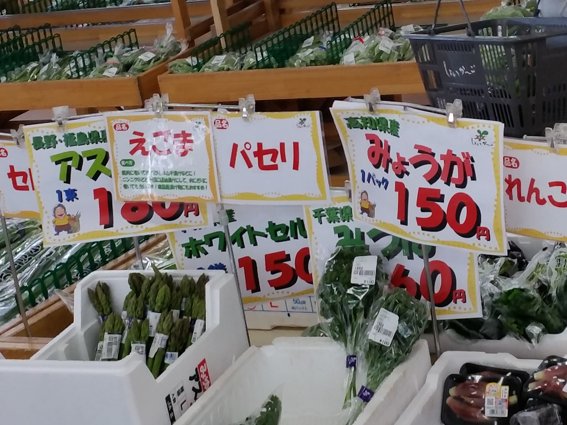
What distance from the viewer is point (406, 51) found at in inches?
177

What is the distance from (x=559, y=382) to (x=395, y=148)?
0.43 meters

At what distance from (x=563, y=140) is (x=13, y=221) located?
2.06m

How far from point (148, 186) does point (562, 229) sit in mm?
746

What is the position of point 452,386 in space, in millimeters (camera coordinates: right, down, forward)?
(258, 264, 2019)

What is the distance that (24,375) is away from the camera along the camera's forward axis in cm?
211

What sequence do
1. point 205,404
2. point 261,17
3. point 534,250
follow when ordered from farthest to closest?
1. point 261,17
2. point 534,250
3. point 205,404

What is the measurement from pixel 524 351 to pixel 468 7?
9.27 feet

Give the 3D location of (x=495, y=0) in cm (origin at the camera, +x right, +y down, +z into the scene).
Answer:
(77, -77, 472)

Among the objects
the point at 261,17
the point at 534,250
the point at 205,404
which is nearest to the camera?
the point at 205,404

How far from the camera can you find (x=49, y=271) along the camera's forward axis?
304 cm

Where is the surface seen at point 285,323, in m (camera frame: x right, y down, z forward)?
(0.01, 0.22, 2.60)

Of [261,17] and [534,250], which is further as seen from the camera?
[261,17]

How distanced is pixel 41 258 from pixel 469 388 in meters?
1.55

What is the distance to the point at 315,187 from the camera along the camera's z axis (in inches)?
85.8

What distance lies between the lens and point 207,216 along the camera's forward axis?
95.9 inches

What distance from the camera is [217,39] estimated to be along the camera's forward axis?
16.5 ft

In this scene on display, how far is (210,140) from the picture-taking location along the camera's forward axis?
2.23m

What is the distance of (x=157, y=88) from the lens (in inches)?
194

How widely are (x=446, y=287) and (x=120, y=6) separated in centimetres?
396

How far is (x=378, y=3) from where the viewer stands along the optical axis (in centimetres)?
511

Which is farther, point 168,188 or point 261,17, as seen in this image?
point 261,17
